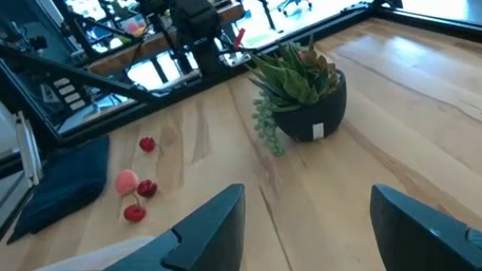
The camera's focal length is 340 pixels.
estimated depth of the small potted green plant located at x=303, y=94: 14.2 inches
